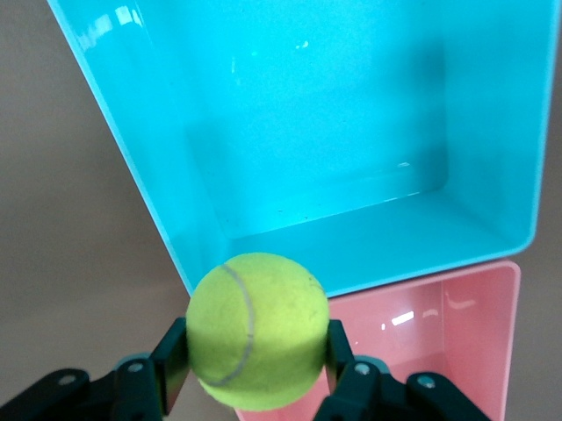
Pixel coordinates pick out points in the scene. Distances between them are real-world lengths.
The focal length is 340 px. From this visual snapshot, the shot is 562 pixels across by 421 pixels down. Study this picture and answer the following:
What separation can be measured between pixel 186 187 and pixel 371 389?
0.20 m

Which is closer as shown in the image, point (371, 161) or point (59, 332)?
point (371, 161)

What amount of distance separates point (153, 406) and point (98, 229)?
266 mm

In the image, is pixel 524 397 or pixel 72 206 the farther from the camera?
pixel 524 397

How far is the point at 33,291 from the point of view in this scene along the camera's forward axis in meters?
0.34

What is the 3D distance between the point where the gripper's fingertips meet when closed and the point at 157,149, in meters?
0.14

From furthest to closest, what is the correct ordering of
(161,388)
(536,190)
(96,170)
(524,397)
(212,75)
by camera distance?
1. (524,397)
2. (96,170)
3. (212,75)
4. (536,190)
5. (161,388)

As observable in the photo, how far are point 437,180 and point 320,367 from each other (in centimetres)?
24.1

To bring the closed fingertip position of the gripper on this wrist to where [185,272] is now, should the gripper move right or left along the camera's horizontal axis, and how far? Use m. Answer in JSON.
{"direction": "left", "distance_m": 0.054}

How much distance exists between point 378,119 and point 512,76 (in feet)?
0.35

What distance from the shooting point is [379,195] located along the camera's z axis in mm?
328

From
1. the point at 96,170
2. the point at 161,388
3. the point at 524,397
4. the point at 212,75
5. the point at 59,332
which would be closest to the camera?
the point at 161,388

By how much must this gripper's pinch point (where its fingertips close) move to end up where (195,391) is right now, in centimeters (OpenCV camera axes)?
(-9.8, 16.4, 25.5)

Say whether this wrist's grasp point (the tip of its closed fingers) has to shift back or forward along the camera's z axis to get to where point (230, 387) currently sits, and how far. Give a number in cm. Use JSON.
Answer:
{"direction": "back", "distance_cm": 3.3}

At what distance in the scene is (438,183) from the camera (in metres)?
0.32

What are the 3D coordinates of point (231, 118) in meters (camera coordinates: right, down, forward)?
(-0.043, -0.078, 0.285)

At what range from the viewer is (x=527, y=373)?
473 mm

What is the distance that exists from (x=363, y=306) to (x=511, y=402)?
32.1cm

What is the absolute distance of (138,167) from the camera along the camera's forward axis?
19.7cm

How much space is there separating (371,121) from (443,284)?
0.676 ft

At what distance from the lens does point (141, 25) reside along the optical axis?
248 mm

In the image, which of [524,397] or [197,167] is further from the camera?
[524,397]

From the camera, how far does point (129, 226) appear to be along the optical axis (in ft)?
1.04

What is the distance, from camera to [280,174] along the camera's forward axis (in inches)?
12.22

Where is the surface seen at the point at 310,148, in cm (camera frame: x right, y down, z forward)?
(2.4, -5.6, 30.3)

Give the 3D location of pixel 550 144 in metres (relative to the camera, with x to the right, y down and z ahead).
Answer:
(0.257, -0.065, 0.324)

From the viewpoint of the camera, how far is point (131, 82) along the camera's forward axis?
0.694 ft
